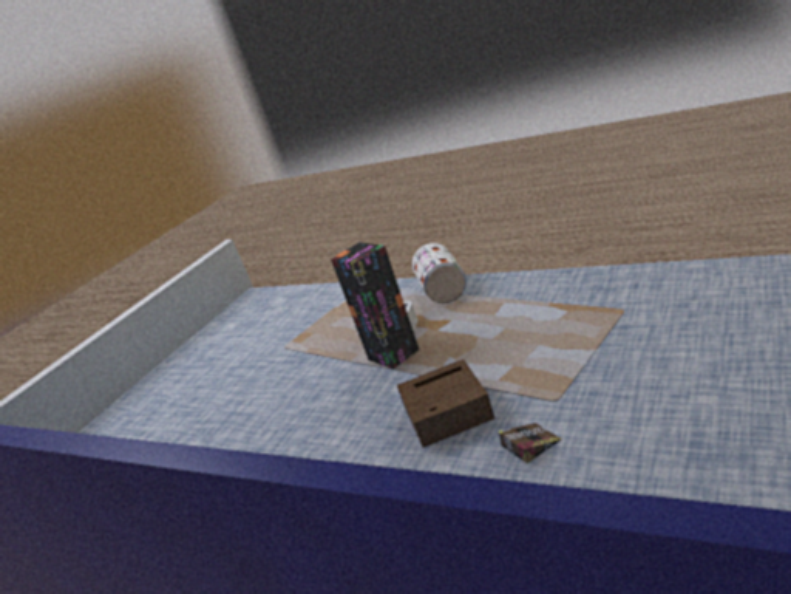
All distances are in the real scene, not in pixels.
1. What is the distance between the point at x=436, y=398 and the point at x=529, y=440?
0.130 m
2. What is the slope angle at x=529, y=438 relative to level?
23 degrees
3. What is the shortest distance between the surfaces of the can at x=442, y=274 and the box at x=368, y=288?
0.101 m
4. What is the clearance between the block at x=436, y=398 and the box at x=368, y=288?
0.104 m
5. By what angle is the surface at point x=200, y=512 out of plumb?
0 degrees
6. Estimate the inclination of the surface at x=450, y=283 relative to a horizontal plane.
90 degrees
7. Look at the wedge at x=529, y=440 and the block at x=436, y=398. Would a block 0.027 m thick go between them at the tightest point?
Yes
